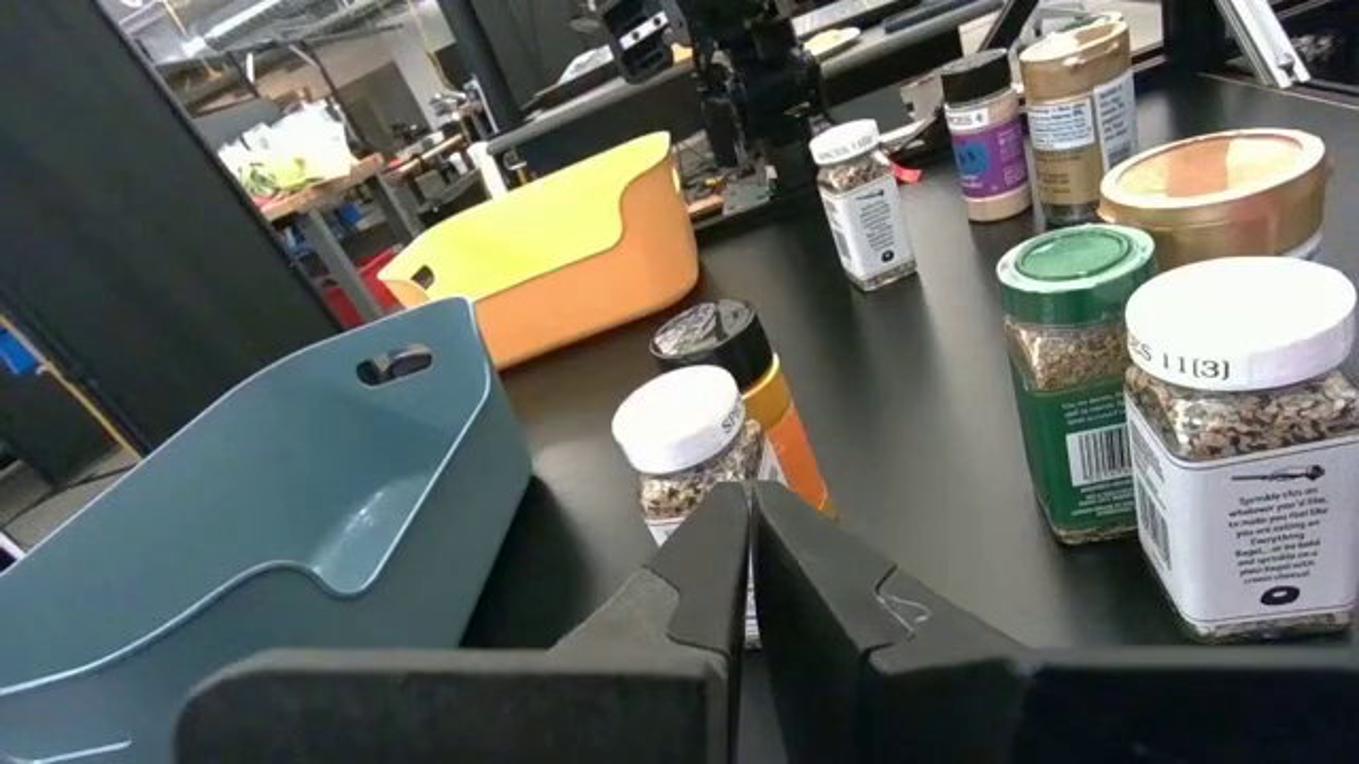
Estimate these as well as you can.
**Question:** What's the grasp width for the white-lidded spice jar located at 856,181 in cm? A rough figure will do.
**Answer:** 5 cm

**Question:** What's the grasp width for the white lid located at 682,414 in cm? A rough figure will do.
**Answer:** 4 cm

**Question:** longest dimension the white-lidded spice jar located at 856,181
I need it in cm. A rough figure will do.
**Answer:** 11 cm

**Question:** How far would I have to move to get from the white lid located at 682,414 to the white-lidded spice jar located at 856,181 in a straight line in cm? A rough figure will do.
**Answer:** 29 cm

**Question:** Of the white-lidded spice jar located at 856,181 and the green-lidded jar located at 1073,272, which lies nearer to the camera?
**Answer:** the green-lidded jar

